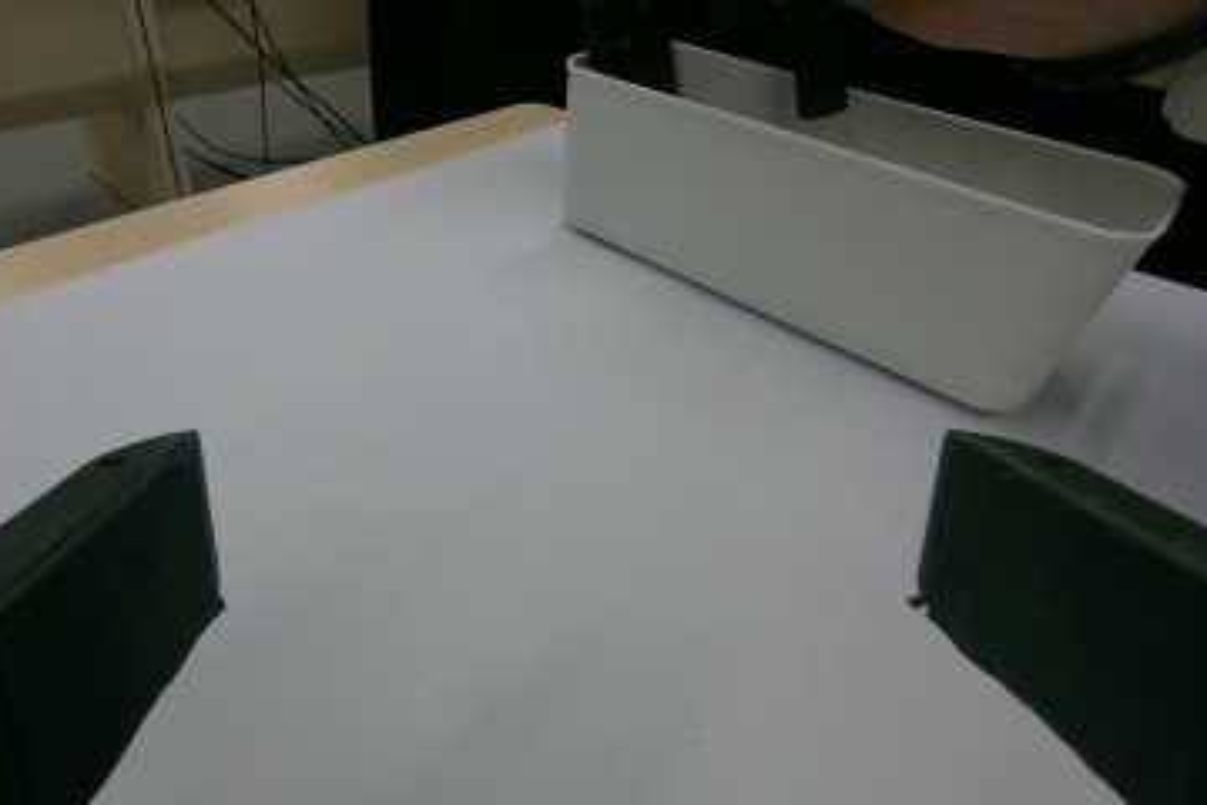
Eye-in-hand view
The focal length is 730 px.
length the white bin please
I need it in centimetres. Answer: 25.9 cm
